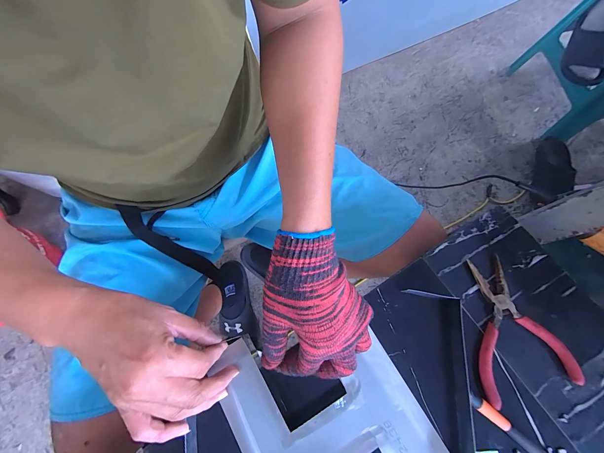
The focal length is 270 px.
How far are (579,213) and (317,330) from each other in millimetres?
401

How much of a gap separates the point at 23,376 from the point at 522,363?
126.1 centimetres

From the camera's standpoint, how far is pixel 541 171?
0.989 m

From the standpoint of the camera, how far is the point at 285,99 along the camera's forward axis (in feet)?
0.894

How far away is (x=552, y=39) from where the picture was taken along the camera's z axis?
927 millimetres

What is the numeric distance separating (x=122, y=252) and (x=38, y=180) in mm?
723

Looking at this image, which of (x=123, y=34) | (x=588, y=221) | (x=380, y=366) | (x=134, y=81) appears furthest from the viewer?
(x=588, y=221)

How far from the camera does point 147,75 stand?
8.58 inches

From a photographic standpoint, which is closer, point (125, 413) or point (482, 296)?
point (125, 413)

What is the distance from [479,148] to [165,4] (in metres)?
1.138

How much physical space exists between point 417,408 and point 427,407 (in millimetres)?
11

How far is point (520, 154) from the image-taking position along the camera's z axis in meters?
1.012

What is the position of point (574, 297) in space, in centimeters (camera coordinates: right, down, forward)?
(30.7, 8.0, 30.8)

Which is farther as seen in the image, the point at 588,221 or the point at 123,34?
the point at 588,221

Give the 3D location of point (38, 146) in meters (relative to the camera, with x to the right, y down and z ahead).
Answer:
(-0.241, -0.073, 0.251)

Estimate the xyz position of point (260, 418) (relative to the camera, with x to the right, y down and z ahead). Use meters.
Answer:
(-0.044, 0.202, 0.289)

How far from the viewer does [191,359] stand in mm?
240

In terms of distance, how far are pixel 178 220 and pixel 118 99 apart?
0.206m

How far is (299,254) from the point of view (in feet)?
0.771

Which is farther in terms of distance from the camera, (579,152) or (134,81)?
(579,152)

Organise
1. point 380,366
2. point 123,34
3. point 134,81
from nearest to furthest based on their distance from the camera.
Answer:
1. point 123,34
2. point 134,81
3. point 380,366

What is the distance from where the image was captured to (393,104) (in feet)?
3.566

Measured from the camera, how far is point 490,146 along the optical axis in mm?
1017
